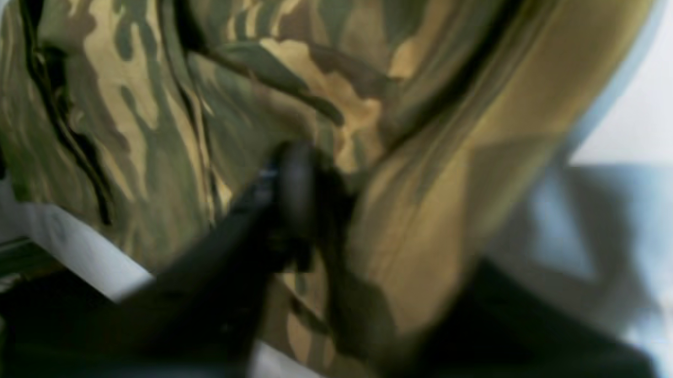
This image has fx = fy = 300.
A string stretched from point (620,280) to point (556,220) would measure 22 millimetres.
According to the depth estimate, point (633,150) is 69 millimetres from the camera.
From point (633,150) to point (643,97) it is 12 millimetres.
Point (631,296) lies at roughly 77 millimetres from the camera.
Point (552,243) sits 79 millimetres from the camera.
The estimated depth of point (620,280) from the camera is 76 millimetres.
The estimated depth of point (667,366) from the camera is 76 millimetres.
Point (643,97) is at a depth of 66 millimetres.
